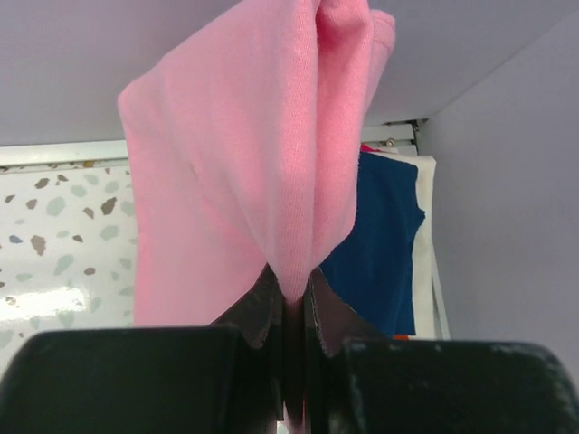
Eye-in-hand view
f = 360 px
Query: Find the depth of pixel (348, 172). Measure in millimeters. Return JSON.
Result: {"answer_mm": 105}
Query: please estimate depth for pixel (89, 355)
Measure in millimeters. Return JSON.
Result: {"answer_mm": 32}
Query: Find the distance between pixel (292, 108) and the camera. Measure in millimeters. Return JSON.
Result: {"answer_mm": 90}
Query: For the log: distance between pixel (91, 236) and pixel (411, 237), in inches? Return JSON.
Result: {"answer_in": 12.5}
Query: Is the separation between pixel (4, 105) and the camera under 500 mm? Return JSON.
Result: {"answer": true}
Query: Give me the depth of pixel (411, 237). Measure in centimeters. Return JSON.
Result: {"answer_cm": 33.8}
